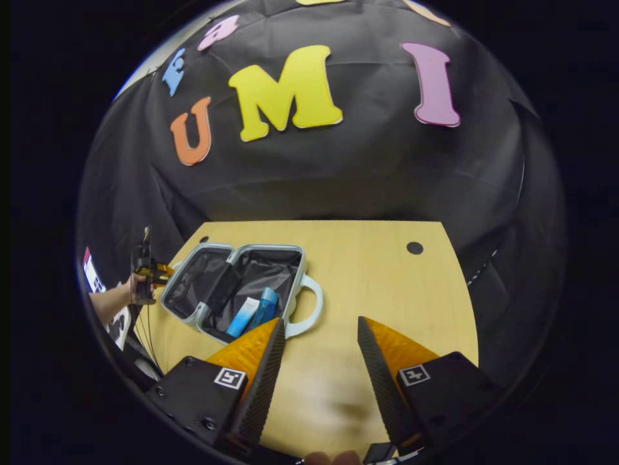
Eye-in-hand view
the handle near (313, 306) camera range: 48 cm
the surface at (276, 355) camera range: 10 cm
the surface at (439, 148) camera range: 52 cm
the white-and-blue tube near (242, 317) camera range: 43 cm
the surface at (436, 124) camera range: 47 cm
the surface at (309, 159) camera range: 67 cm
